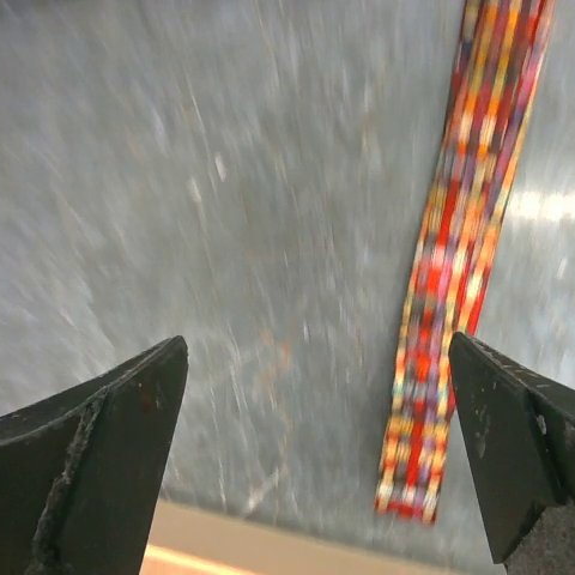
the fabric at [503, 32] forward separation from the jaw tips along the tool axis (meters): 0.222
fingertip-to-fabric at [503, 32] lateral offset (meters; use signs: + is left): -0.113
